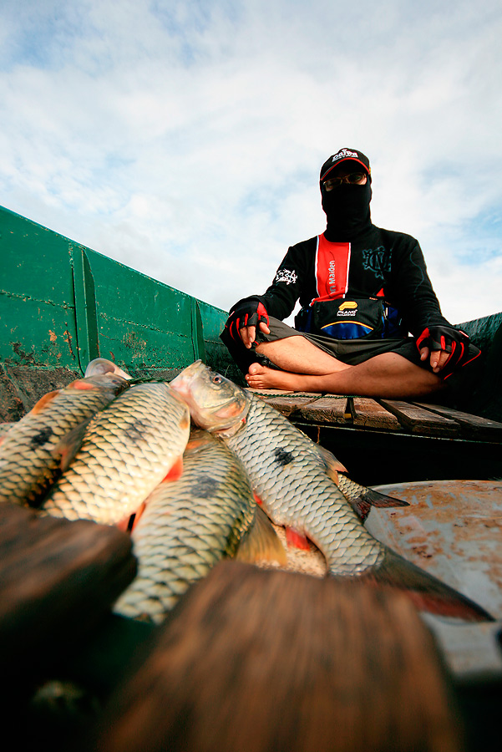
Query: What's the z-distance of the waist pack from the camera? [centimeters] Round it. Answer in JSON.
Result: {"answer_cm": 133}
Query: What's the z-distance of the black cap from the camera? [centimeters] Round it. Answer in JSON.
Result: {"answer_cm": 139}
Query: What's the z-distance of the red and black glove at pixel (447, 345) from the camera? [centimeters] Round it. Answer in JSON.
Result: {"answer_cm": 101}
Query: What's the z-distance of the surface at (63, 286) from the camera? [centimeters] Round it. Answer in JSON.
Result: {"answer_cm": 112}
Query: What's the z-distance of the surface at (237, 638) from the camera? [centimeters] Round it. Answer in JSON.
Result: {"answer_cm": 29}
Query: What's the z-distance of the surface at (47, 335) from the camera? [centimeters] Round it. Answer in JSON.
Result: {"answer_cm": 107}
